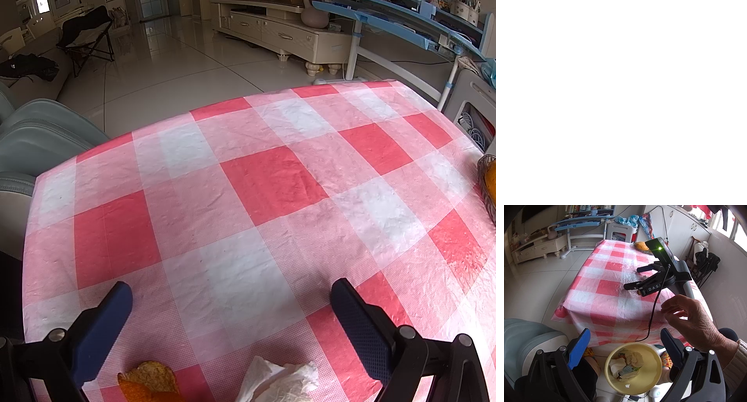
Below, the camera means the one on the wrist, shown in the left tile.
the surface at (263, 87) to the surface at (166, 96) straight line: 52.1 cm
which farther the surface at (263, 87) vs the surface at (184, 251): the surface at (263, 87)
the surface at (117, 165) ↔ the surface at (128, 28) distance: 482.6 cm
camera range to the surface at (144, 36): 243.8 cm
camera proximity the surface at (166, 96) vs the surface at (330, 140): the surface at (330, 140)
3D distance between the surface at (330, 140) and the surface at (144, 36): 342.9 cm
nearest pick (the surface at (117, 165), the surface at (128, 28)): the surface at (117, 165)
